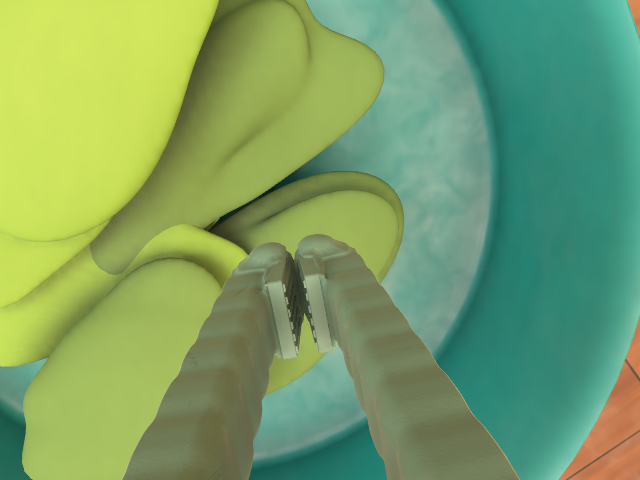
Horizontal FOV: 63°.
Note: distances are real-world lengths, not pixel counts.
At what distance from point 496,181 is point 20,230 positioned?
0.337 m

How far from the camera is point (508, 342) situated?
1.236ft

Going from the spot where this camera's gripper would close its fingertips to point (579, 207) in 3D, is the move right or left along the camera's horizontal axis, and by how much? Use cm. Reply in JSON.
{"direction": "right", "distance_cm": 16.3}

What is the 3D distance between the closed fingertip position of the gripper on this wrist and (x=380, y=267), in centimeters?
11.5

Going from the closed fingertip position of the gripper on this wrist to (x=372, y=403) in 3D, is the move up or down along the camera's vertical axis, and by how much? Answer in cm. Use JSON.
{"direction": "down", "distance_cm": 1.9}

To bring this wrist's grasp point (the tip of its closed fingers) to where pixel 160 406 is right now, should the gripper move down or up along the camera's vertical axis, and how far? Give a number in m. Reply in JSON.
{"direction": "down", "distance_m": 0.020}

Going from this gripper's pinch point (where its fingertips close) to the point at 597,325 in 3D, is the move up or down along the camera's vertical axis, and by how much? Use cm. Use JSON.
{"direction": "down", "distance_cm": 2.7}

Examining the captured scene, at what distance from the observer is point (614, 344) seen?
28.3 centimetres

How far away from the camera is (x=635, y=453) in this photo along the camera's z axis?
0.514 metres

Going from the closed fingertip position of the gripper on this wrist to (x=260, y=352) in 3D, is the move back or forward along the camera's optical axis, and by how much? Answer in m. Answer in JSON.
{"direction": "back", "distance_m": 0.062}

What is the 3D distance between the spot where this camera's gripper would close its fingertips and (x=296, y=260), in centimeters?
1.4

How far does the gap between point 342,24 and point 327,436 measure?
35.3cm

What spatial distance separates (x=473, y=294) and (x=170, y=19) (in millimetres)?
324

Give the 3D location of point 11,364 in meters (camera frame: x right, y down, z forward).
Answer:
(-0.203, 0.082, 0.344)

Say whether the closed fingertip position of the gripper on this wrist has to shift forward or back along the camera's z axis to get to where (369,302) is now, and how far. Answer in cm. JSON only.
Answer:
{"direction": "back", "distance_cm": 6.8}

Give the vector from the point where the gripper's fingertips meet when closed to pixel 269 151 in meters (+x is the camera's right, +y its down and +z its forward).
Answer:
(-0.020, -0.072, 0.072)

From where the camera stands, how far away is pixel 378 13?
1.292 feet

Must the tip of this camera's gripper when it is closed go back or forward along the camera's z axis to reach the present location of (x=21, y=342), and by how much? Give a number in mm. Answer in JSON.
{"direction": "forward", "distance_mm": 101}

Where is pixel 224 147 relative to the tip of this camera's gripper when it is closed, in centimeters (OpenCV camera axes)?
(-4.4, -7.2, 5.8)

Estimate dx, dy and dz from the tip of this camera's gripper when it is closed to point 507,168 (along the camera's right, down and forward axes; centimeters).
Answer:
(15.3, -7.5, 17.0)
